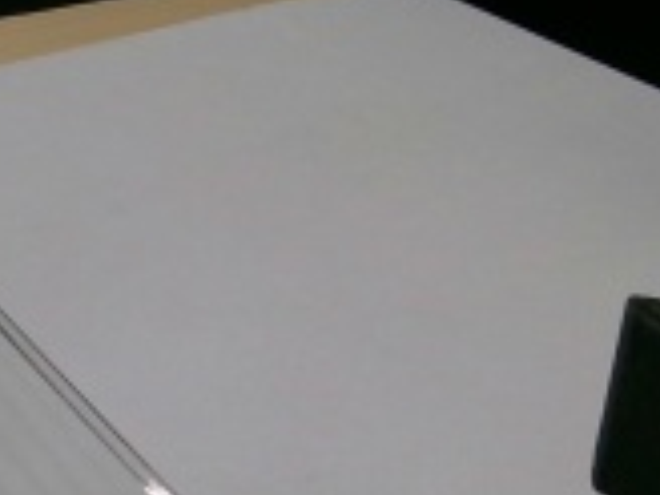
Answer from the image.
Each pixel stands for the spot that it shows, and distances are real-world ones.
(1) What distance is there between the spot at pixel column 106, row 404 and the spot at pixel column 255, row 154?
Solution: 19.7 centimeters.
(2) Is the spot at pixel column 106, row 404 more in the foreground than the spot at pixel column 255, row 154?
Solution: Yep.
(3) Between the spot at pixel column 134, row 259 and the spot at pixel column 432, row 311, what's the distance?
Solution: 12.6 centimeters.
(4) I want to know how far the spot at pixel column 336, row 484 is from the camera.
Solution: 28.4 centimeters.
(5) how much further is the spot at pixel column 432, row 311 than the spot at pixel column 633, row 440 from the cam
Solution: 28.0 centimeters.
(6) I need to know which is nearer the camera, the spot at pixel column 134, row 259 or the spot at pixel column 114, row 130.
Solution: The spot at pixel column 134, row 259.
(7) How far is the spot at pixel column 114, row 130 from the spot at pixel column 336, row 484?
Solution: 23.5 centimeters.
